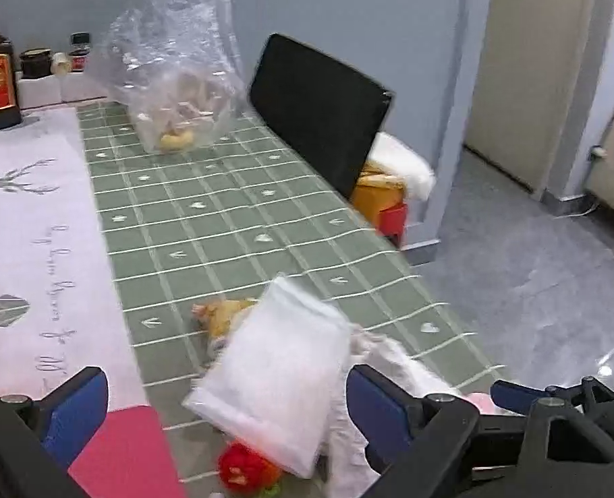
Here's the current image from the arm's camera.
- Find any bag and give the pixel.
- (278, 378)
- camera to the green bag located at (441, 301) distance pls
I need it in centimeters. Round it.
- no green bag in this image
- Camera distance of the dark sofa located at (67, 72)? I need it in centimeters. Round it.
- not in view
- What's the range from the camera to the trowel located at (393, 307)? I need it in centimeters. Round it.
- not in this picture
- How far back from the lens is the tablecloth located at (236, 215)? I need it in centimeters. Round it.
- 60 cm
